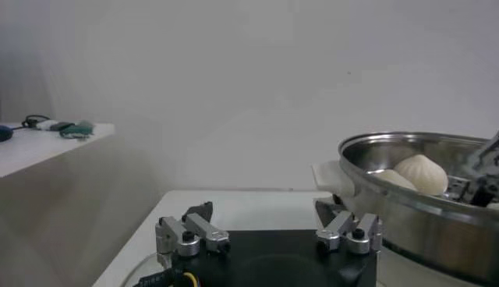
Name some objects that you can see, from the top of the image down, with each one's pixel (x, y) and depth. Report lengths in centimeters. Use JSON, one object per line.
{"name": "black cable", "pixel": [30, 121], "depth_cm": 56.7}
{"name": "green object", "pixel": [83, 129], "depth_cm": 50.8}
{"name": "black computer mouse", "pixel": [6, 132], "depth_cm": 47.1}
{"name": "white steamed bun", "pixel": [390, 175], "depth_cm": 34.2}
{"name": "white steamed bun", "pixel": [427, 176], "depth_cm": 38.3}
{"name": "metal steamer pot", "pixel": [460, 240], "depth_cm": 22.4}

